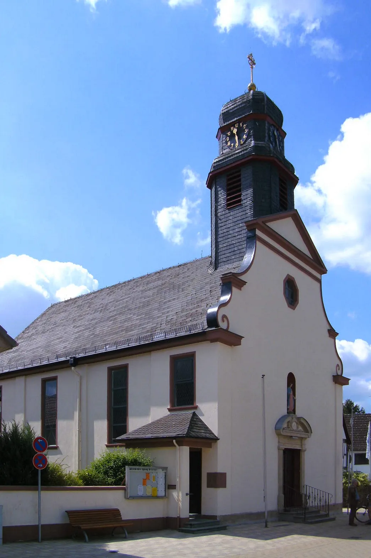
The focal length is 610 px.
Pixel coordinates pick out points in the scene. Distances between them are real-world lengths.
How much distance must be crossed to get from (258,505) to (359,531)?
309cm

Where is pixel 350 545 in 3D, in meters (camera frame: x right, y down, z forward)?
(3.94, 6.37, 14.68)

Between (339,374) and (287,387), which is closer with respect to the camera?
(287,387)

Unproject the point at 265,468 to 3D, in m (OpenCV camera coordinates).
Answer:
(2.35, 5.58, 18.05)

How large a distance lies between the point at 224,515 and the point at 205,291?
752 cm

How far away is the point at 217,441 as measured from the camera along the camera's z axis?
1759 centimetres

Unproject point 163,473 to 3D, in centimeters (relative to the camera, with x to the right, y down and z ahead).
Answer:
(-59, 529, 1670)

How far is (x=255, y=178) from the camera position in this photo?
77.4 feet

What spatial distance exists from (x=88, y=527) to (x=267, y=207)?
13501 mm

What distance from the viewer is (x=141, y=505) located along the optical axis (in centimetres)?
1606

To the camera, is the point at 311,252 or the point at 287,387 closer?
the point at 287,387

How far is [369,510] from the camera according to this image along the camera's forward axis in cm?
1866

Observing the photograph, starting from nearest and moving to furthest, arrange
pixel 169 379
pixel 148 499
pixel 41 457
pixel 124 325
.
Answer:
pixel 41 457
pixel 148 499
pixel 169 379
pixel 124 325

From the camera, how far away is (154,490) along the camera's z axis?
16.3m

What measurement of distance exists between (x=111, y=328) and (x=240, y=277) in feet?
20.2

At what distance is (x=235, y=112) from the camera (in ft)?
83.9

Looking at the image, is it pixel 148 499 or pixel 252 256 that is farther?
pixel 252 256

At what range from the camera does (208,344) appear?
60.6ft

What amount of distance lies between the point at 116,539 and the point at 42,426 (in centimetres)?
1028

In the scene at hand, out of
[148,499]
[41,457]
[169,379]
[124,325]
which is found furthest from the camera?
[124,325]

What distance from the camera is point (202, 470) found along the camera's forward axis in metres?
17.8

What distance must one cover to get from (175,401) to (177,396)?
0.18 m

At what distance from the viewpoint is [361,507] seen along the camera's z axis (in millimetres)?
19547
